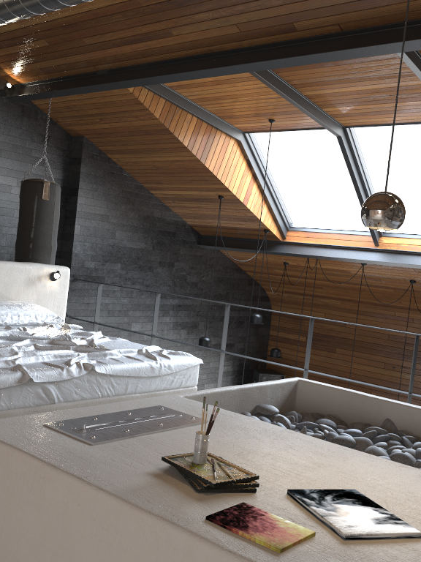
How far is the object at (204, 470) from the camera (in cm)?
222.6
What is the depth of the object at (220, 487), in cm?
222.6
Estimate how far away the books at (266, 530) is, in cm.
184.7
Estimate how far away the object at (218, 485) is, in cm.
222.6
